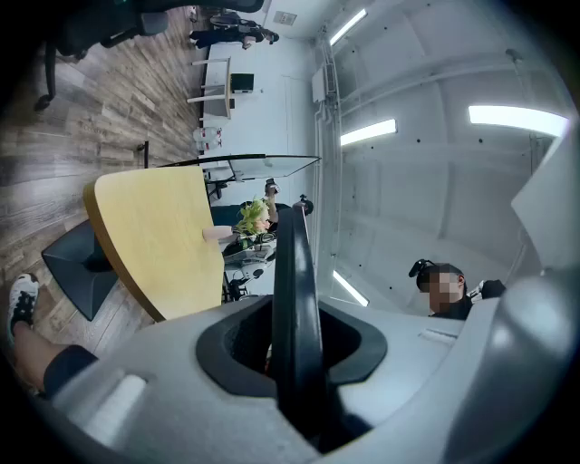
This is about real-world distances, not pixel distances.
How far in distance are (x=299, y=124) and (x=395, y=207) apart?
10.295ft

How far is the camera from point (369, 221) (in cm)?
318.0

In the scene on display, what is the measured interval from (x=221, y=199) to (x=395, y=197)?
3885 millimetres

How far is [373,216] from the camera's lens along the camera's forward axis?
9.947ft

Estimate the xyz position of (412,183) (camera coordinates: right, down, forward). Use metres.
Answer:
(2.315, -0.886, 1.997)

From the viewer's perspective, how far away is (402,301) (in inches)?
92.67

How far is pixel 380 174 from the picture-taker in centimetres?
265.4

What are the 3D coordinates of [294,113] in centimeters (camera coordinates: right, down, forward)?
(11.1, -309.9, 298.5)

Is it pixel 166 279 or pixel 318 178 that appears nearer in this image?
pixel 166 279

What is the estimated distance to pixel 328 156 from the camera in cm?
330.5

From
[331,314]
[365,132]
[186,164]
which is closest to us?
[331,314]

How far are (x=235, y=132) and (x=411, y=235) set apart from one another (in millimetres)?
4519

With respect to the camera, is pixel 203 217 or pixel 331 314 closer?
pixel 331 314

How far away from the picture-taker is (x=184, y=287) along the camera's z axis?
321 mm

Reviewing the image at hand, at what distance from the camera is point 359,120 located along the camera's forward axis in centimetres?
248.5

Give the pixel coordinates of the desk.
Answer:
(155, 245)

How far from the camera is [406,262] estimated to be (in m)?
2.325

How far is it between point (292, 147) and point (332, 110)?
1406mm
